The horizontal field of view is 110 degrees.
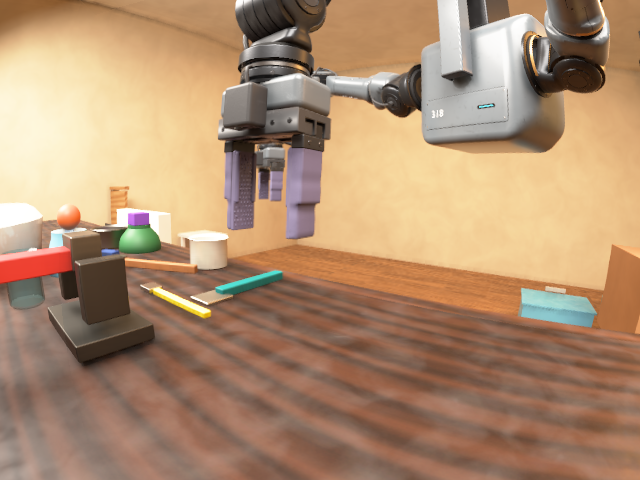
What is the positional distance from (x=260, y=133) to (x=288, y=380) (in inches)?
8.27

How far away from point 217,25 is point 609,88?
4.61 m

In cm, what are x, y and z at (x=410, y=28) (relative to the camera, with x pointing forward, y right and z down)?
(295.7, 96.2, -224.8)

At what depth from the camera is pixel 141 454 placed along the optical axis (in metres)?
0.16

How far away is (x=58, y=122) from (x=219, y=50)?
2125 mm

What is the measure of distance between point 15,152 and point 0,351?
9.191ft

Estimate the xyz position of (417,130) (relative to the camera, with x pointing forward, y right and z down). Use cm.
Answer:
(406.4, 127.3, -143.0)

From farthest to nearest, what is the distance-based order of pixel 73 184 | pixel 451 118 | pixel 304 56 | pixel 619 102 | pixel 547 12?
pixel 619 102 > pixel 73 184 > pixel 451 118 > pixel 547 12 > pixel 304 56

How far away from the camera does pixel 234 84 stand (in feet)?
12.37

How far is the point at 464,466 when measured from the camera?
0.16 meters

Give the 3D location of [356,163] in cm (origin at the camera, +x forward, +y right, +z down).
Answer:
(460.6, 51.6, -108.2)

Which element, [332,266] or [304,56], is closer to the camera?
[304,56]

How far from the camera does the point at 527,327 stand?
0.37m

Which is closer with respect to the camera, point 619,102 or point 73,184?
point 73,184

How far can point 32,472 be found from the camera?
0.11 metres

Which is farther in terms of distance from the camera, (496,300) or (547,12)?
(496,300)

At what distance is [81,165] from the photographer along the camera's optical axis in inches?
94.06

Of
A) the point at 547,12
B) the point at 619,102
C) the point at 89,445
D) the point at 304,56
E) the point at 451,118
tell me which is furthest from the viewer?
the point at 619,102

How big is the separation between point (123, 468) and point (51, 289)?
42.4 centimetres

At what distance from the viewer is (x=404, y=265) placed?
162.41 inches

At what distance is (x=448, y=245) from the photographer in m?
4.03

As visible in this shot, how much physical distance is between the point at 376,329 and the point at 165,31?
3767 millimetres

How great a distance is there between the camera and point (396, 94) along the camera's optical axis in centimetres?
78.1
